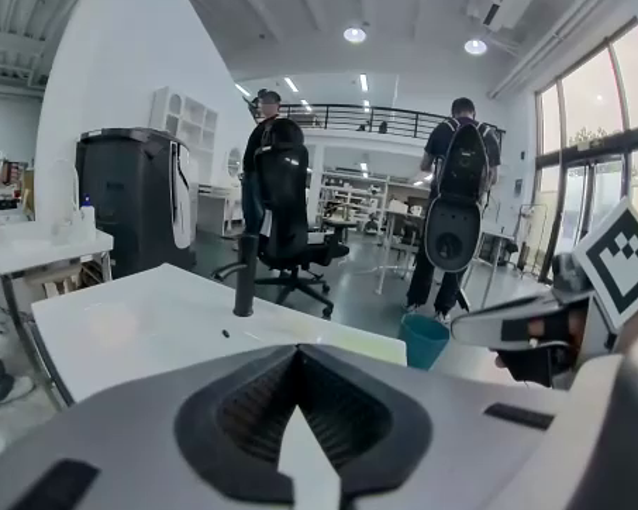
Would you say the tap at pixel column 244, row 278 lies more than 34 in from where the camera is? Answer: no
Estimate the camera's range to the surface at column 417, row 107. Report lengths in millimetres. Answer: The camera is 4883 mm from the surface at column 417, row 107.
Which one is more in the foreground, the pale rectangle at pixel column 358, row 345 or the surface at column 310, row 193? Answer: The pale rectangle at pixel column 358, row 345 is closer.
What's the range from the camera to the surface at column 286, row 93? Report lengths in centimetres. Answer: 553.7 cm from the camera.
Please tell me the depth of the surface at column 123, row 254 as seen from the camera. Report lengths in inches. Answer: Its depth is about 36.2 in.
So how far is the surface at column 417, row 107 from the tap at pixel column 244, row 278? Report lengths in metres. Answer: My estimate is 6.716 m.
